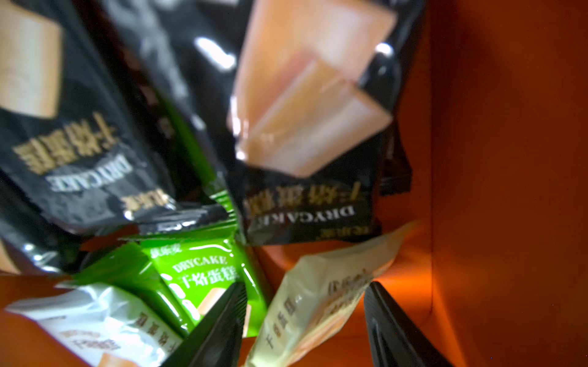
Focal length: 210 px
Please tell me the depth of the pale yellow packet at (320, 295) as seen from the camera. approximately 6.7 centimeters
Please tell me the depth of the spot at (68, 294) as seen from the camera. approximately 8.1 centimeters
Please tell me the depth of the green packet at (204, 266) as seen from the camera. approximately 8.9 centimeters
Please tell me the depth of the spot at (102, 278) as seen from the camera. approximately 8.3 centimeters
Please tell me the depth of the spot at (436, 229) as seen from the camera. approximately 8.8 centimeters
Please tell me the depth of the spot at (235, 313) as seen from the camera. approximately 9.2 centimeters
